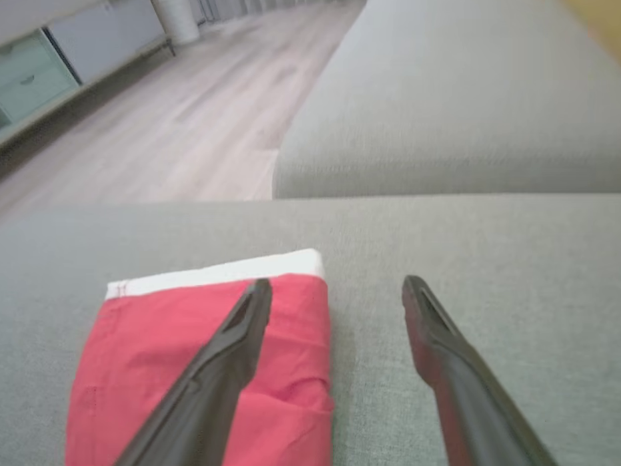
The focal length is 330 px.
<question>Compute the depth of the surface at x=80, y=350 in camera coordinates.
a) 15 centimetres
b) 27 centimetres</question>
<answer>b) 27 centimetres</answer>
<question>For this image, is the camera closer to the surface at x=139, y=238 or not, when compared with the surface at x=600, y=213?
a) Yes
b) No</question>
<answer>b) No</answer>
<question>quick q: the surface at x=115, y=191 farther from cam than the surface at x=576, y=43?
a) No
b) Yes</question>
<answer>b) Yes</answer>
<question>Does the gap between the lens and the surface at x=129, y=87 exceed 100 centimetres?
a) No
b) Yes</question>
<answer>b) Yes</answer>
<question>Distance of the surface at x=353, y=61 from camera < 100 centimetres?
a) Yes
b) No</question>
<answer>a) Yes</answer>
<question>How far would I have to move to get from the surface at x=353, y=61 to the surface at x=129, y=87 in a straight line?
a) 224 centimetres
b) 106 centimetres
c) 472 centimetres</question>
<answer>a) 224 centimetres</answer>
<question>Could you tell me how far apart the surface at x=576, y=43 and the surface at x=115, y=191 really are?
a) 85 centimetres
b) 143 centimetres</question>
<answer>b) 143 centimetres</answer>
